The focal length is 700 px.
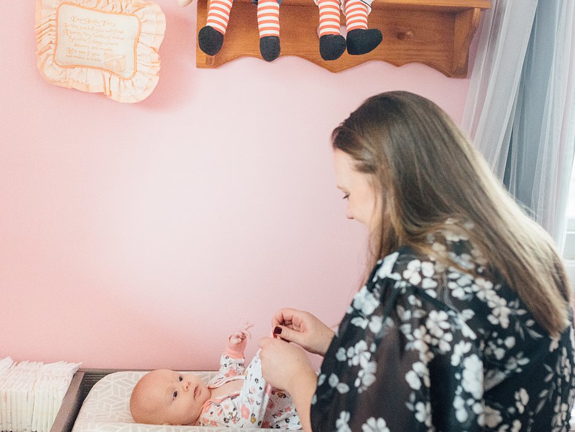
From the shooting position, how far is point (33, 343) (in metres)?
1.97

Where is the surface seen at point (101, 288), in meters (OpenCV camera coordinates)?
(-0.54, 0.21, 1.99)

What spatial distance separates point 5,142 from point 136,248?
461 mm

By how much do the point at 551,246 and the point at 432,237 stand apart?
26 cm

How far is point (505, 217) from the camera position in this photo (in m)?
1.16

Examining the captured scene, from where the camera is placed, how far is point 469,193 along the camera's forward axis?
1.16 meters

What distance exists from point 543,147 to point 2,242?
149cm

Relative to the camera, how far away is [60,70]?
181cm

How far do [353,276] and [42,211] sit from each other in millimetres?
919

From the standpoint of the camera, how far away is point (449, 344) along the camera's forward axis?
41.3 inches

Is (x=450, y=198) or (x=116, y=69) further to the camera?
(x=116, y=69)

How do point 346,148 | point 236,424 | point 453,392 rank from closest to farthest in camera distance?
point 453,392 → point 346,148 → point 236,424

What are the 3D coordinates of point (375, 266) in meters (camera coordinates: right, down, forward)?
(0.14, 0.08, 1.15)

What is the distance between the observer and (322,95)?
2.02 meters

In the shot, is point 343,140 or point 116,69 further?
point 116,69

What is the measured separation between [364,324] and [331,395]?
0.12m

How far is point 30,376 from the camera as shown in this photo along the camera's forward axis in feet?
5.99

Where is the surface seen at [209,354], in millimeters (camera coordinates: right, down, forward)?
(-231, 412, 2051)

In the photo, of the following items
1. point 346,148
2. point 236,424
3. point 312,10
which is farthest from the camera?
point 312,10

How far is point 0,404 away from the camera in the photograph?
5.72 feet

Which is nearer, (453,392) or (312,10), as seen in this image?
(453,392)

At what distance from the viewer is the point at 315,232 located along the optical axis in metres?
2.07

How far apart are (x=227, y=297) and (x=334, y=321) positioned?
13.2 inches
